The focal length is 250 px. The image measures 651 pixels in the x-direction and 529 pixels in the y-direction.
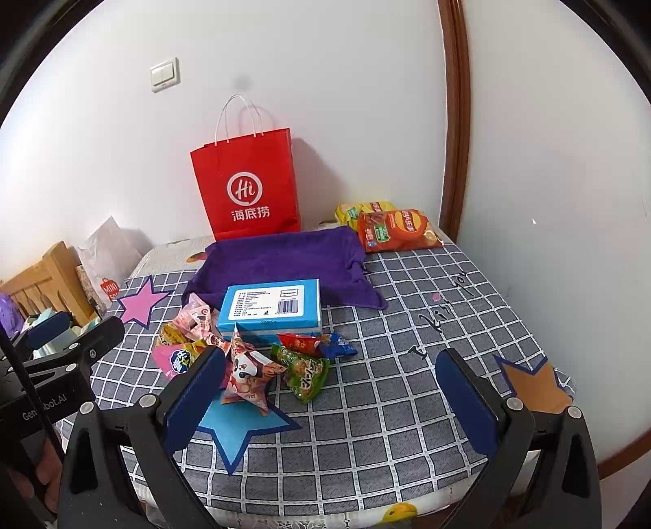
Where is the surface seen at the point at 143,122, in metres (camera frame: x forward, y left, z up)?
(0.453, 0.525, 0.433)

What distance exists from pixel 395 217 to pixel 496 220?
0.288 metres

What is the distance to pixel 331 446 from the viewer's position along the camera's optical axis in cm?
24.6

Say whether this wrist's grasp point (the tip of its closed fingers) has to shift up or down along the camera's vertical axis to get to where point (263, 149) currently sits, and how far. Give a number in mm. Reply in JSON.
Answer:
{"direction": "up", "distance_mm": 311}

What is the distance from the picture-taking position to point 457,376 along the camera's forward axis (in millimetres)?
87

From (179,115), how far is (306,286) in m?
0.583

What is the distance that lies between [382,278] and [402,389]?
0.236 meters

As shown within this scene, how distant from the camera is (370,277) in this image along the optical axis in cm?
48.8

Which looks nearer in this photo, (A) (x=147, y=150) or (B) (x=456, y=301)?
(B) (x=456, y=301)

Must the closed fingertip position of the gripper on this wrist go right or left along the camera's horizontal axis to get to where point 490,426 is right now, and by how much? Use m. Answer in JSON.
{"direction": "right", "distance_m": 0.051}

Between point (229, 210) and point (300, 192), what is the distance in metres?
0.213

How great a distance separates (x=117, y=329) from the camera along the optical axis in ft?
0.381

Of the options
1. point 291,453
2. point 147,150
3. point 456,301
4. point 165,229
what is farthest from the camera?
point 165,229

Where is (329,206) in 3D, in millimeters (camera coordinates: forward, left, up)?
(709, 2, 203)

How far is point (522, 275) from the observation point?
1.566 feet

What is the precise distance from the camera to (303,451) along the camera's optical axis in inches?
9.48

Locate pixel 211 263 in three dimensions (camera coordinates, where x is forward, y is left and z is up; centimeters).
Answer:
(52.0, 26.7, 2.9)

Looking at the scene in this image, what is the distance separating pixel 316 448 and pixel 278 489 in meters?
0.070

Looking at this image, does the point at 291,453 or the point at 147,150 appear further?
the point at 147,150

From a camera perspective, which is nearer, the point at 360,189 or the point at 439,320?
the point at 439,320

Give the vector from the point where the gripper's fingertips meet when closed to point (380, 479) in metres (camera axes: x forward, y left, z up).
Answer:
(0.077, -0.054, -0.187)

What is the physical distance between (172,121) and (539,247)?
957mm

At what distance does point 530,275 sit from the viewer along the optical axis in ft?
1.471

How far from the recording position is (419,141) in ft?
2.029

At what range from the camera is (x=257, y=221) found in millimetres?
583

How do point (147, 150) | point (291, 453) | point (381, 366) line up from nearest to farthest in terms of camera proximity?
1. point (291, 453)
2. point (381, 366)
3. point (147, 150)

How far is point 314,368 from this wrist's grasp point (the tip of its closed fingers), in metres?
0.199
